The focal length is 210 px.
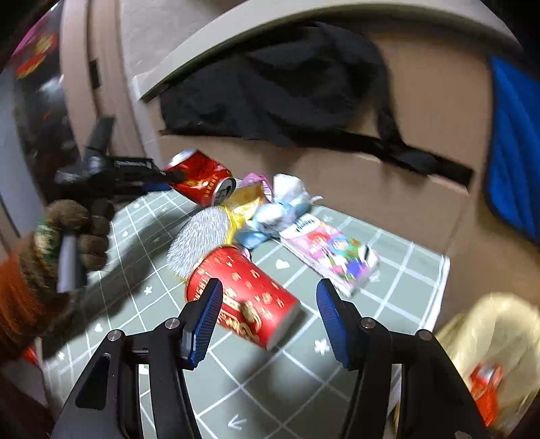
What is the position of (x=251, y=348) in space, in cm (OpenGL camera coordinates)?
(-1.5, -10.8, -16.4)

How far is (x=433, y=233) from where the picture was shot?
19.7cm

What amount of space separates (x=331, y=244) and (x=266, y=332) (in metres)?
0.119

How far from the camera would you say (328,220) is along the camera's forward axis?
0.923 feet

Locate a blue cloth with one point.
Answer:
[513, 141]

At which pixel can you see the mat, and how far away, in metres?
(303,371), 0.140 metres

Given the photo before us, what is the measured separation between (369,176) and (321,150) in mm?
75

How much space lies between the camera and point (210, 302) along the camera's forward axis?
9.4 centimetres

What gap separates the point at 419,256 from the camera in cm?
20.4

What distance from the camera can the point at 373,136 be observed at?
201mm

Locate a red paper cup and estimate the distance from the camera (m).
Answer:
[246, 296], 0.148 m

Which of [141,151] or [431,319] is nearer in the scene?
[431,319]

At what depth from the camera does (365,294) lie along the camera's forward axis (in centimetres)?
18.7

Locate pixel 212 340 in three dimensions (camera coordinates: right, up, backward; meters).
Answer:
(-0.054, -0.107, -0.172)

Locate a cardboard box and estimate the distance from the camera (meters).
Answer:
(371, 188), 0.240 meters

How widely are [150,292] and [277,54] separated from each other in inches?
13.74

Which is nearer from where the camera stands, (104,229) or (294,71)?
(104,229)

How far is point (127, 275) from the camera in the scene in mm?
251

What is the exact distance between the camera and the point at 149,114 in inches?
24.74

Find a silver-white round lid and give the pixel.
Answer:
[199,239]

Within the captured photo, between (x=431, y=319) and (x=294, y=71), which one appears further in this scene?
(x=294, y=71)

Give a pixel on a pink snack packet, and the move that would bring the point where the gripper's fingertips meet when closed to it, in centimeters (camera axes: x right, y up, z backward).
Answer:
(332, 253), offset (6.5, 1.0, -7.4)

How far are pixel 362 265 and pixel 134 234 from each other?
0.376 meters
